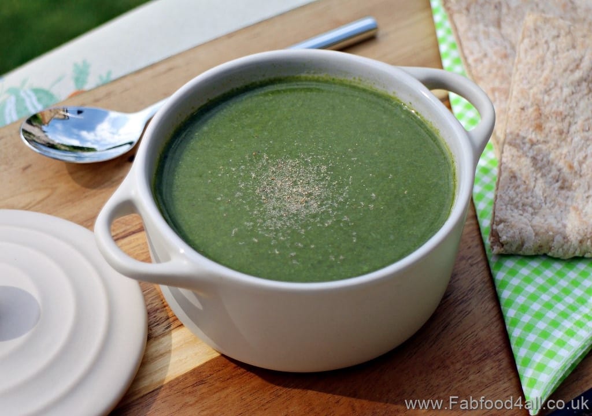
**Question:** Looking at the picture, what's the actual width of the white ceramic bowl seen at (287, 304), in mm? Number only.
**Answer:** 123

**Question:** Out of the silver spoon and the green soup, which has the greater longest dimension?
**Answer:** silver spoon

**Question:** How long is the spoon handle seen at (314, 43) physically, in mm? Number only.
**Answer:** 122

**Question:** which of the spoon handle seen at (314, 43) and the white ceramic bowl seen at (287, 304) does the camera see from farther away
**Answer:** spoon handle

